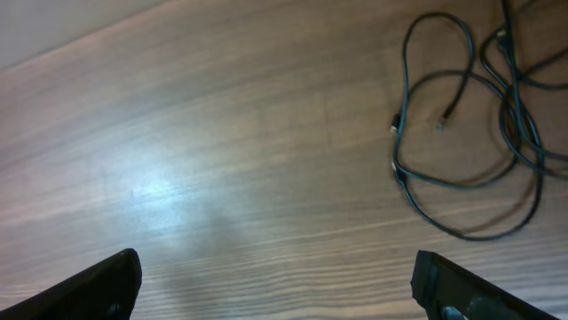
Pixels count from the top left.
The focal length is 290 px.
For this image, is the camera closer to the spot at (409, 160) or not, when compared with the spot at (153, 124)?
Yep
